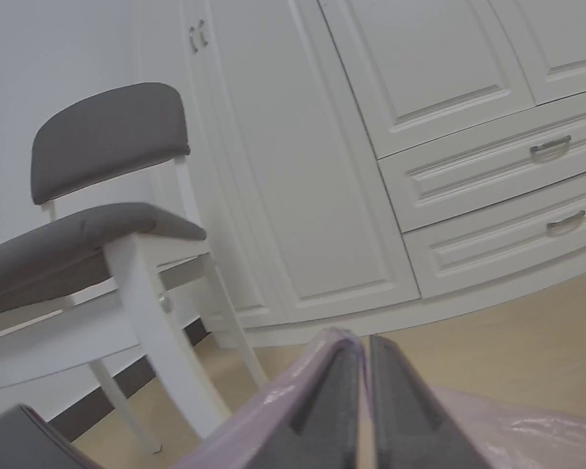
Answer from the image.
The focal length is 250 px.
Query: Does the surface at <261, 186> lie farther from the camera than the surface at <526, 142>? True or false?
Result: true
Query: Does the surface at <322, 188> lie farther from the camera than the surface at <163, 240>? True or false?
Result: true
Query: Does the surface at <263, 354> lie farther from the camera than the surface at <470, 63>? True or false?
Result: true
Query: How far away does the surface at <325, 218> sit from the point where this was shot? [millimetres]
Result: 629 mm
